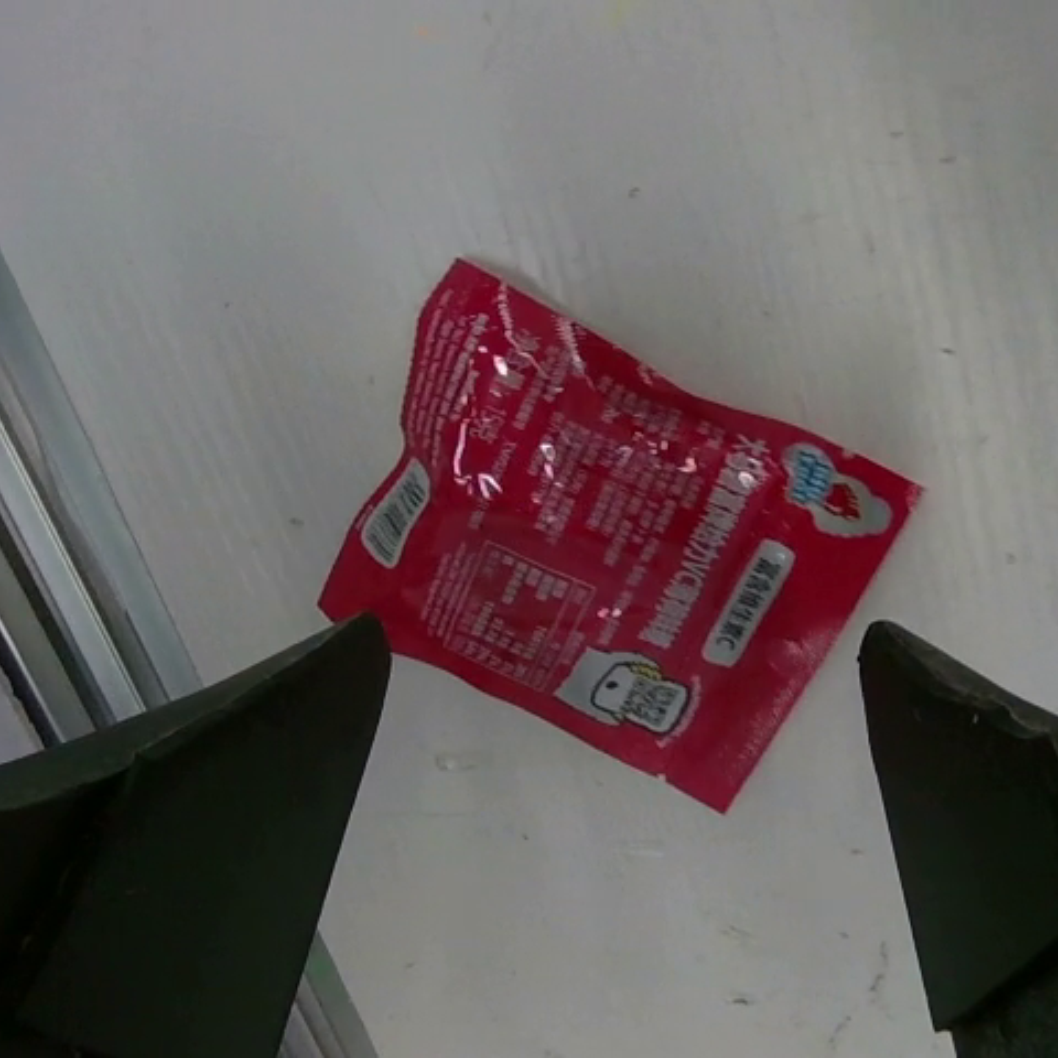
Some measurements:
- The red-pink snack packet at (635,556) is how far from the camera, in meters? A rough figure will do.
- 0.18 m.
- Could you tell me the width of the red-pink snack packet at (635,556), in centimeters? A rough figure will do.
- 10 cm.
